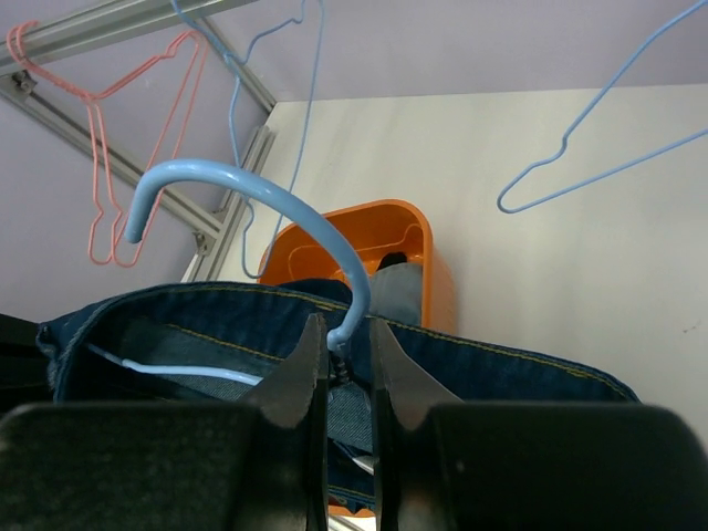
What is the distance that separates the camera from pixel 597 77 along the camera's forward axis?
2.363 feet

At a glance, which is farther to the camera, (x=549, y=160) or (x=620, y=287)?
(x=549, y=160)

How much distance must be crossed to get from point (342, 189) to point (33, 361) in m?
0.672

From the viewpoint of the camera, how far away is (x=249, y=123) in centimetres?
108.5

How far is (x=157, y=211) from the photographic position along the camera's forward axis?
0.912 metres

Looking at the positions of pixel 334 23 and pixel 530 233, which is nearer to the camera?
pixel 530 233

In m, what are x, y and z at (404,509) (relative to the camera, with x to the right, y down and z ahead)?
(0.007, 0.035, 0.062)

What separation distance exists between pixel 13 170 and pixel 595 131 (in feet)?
3.102

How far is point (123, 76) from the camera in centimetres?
80.6

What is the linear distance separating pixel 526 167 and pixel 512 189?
0.154 ft

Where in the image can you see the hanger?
(278, 211)

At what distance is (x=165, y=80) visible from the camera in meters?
0.878

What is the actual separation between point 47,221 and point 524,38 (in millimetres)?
863

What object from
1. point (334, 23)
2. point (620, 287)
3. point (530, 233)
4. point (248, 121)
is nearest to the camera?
point (620, 287)

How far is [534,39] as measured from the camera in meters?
0.699

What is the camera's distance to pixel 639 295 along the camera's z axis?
57.4cm

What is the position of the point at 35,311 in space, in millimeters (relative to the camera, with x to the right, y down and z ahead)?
(-565, 72, 750)

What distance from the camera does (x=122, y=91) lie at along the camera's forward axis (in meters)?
0.809
